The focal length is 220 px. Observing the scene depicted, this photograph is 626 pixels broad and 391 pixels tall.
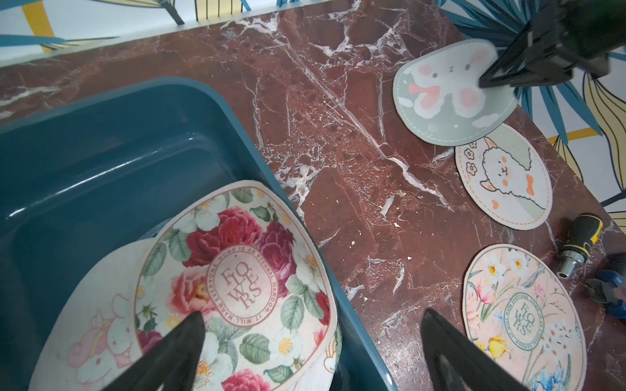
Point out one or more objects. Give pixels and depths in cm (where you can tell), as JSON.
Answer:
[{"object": "round rose-printed coaster", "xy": [237, 280], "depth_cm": 19.5}, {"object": "stubby black-and-yellow screwdriver", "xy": [575, 244]}, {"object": "cream unicorn coaster", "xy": [95, 321], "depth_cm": 17.2}]

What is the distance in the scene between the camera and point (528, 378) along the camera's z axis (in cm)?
25.7

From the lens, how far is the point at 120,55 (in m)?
0.279

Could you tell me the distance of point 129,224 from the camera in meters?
0.221

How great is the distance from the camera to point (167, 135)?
0.238 meters

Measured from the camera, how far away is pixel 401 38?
401mm

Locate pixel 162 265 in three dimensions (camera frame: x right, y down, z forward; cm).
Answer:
(-12.8, 5.7, 18.8)

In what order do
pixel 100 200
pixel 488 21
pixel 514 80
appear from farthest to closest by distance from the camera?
pixel 488 21 → pixel 514 80 → pixel 100 200

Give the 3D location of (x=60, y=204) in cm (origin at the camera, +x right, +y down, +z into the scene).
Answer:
(-24.3, 0.9, 21.1)

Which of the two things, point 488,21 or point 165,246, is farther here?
point 488,21

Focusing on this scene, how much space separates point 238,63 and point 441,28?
0.407 m

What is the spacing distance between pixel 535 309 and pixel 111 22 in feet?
2.172

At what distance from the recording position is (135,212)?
22.5 centimetres

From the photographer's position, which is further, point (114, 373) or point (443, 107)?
point (443, 107)

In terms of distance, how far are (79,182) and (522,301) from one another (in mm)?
528

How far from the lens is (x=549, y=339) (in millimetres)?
277

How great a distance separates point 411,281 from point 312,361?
0.147 metres

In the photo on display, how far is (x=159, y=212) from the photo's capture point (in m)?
0.230
